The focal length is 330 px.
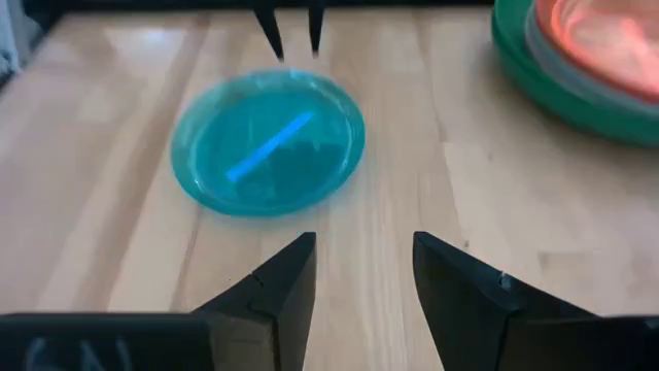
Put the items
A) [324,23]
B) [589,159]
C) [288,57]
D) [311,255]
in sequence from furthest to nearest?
1. [324,23]
2. [288,57]
3. [589,159]
4. [311,255]

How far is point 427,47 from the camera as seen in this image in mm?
347

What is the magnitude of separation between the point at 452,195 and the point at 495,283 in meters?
0.188

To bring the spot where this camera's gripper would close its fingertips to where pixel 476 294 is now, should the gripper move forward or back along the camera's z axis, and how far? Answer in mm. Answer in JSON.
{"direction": "back", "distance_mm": 42}

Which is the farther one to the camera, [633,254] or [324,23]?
[324,23]

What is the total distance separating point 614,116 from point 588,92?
25 mm

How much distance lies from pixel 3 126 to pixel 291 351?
38.3cm

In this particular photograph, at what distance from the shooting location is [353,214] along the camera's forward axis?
0.790ft

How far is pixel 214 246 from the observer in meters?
0.229

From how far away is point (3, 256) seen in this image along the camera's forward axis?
23.0cm

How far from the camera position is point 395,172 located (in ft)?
0.853

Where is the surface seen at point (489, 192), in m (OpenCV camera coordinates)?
(0.119, 0.002, 0.248)

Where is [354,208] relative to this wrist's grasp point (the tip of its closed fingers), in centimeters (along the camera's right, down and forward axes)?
(0.7, -0.4, 13.4)

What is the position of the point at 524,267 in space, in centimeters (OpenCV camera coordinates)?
(12.7, 5.1, 21.6)

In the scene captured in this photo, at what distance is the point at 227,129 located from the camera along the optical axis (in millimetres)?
287

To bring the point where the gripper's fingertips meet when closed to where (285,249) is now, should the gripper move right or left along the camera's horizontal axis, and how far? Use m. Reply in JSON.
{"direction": "left", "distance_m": 0.023}

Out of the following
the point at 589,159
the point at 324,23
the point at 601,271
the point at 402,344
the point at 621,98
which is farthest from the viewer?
the point at 324,23

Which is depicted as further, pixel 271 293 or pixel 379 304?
pixel 379 304

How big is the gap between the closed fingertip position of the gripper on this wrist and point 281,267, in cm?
3.9

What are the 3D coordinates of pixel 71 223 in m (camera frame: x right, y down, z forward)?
(-0.192, 0.025, 0.243)

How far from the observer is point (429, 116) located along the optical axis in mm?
293

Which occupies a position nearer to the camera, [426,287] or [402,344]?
[426,287]

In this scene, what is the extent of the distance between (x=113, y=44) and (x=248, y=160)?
247 millimetres

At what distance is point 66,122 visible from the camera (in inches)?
11.92

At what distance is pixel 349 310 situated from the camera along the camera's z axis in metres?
0.203

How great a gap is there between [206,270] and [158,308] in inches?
1.41

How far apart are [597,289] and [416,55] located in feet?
0.834
